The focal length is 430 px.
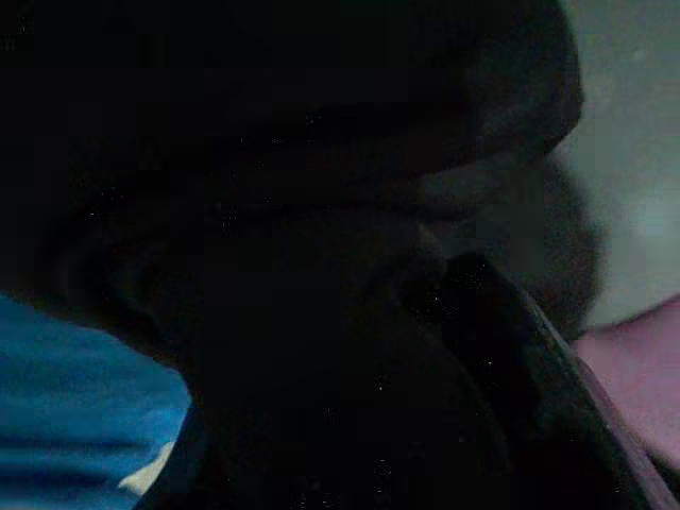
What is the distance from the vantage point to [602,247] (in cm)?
30.4

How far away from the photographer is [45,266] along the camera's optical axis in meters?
0.070

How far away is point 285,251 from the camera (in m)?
0.061

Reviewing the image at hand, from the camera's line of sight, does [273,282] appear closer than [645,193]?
Yes

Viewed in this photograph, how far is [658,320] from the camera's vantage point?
310 millimetres

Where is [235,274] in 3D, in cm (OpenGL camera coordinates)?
(-1.5, -0.3, -6.1)

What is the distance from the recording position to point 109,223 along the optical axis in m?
0.065

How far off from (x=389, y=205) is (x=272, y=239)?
1.9 cm

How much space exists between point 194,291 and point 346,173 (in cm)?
2.8

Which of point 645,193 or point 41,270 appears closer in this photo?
point 41,270

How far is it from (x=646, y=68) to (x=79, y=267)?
326 millimetres

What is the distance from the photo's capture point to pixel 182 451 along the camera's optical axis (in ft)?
0.200

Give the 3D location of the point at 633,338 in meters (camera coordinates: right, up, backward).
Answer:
(0.219, -0.066, -0.317)

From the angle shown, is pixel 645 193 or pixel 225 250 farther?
pixel 645 193

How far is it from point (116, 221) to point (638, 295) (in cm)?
35.7

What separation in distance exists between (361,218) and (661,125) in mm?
297

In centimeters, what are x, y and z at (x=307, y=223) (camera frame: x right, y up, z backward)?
(-0.5, 0.4, -6.2)

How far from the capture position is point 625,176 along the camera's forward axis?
28.5cm

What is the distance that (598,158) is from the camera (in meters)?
0.287

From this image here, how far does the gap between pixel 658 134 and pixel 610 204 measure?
5.0cm

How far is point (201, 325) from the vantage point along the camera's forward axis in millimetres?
60
